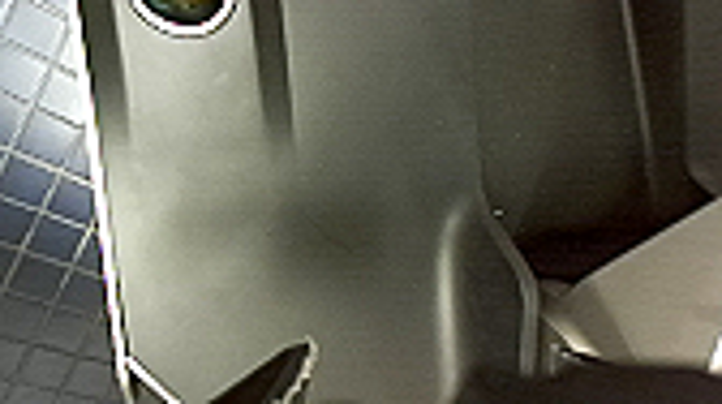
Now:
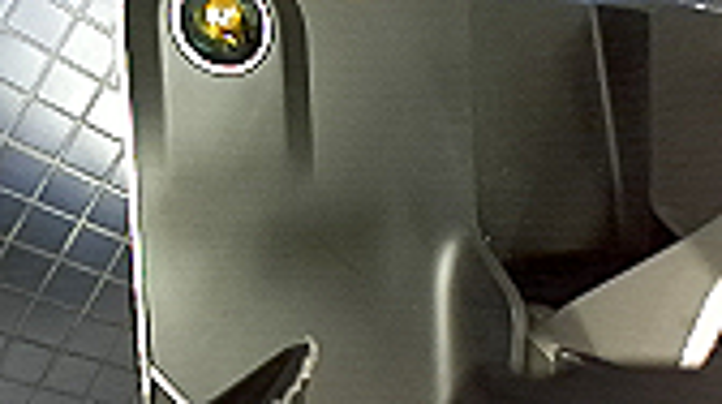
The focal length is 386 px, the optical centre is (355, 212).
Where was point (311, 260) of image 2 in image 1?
[298, 241]
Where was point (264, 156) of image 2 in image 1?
[238, 128]
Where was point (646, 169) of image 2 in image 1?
[679, 127]
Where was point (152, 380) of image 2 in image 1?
[132, 375]
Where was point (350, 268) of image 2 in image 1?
[342, 249]
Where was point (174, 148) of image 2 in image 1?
[135, 122]
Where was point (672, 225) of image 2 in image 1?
[710, 189]
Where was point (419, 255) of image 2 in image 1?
[419, 232]
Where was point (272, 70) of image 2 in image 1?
[240, 26]
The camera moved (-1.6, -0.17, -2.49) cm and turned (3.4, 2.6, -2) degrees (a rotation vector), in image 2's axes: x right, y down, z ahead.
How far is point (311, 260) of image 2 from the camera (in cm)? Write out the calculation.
In image 1: (298, 241)
Lens distortion: small
Without the rotation = (298, 241) rotated by (-3.4, -2.6, 2) degrees = (278, 262)
Parallax in x = 278 - 311 = -33 px
Pixels from centre = 278 - 355 = -77 px
Depth = (focal length * move right - pixels from centre * move ahead) / parallax = (386 * (-1.6) - (-77) * (-2.49)) / (-33) = (-617.6 - 191.73) / (-33) = -809.33 / (-33) = 24.5 cm
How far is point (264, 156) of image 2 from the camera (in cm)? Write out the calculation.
In image 1: (238, 128)
Lens distortion: small
Without the rotation = (238, 128) rotated by (-3.4, -2.6, 2) degrees = (223, 146)
Parallax in x = 223 - 264 = -41 px
Pixels from centre = 223 - 355 = -132 px
Depth = (focal length * move right - pixels from centre * move ahead) / parallax = (386 * (-1.6) - (-132) * (-2.49)) / (-41) = (-617.6 - 328.68) / (-41) = -946.28 / (-41) = 23.1 cm
